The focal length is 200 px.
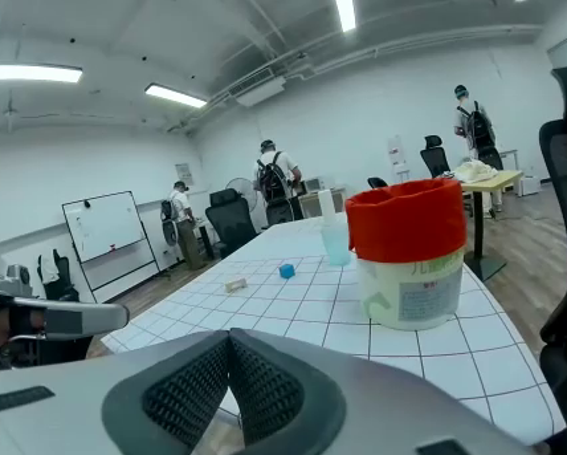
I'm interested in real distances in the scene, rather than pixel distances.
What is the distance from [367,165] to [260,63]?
2.769m

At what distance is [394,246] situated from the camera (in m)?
0.260

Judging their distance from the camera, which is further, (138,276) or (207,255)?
(207,255)

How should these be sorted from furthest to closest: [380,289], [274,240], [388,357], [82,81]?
[82,81] → [274,240] → [380,289] → [388,357]

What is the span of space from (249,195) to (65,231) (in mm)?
3325

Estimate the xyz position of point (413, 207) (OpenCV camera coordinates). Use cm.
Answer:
(16.1, -2.4, 23.7)

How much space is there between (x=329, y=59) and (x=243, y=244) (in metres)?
3.522

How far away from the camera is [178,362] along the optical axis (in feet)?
0.213

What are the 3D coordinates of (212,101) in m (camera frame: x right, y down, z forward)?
(-1.317, -2.583, 3.487)

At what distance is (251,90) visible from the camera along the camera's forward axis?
333.1 cm

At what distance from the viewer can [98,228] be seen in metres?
2.166

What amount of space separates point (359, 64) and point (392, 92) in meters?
0.794

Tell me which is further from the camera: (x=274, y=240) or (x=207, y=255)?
(x=207, y=255)

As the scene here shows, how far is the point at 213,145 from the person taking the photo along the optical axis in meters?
4.521

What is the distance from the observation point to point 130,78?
212.1 centimetres

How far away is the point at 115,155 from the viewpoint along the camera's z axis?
2642 millimetres

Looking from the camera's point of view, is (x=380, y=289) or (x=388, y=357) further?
(x=380, y=289)

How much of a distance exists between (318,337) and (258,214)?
411.4 cm

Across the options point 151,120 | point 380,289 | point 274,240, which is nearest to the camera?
point 380,289

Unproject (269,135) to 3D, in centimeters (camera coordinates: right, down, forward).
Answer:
(-23.7, -194.2, 406.8)

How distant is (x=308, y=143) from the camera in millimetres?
3841

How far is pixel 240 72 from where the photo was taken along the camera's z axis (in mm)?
3312

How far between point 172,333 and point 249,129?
4.544 m
